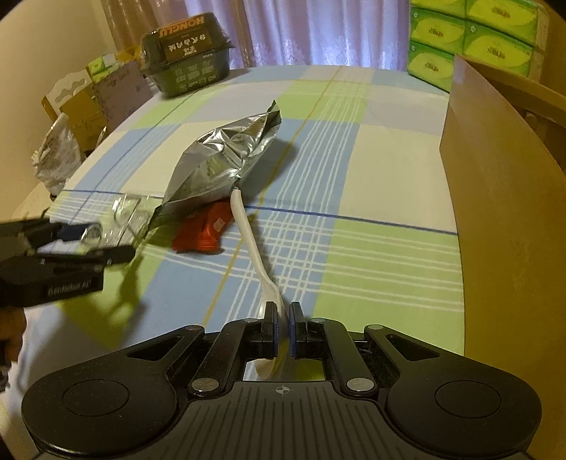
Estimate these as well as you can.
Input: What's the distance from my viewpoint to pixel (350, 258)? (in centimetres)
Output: 20.2 cm
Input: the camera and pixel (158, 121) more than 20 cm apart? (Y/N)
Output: Y
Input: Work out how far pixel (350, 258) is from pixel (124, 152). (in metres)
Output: 0.405 m
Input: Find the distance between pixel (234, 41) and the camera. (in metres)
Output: 1.078 m
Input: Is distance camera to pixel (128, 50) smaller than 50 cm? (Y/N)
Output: N
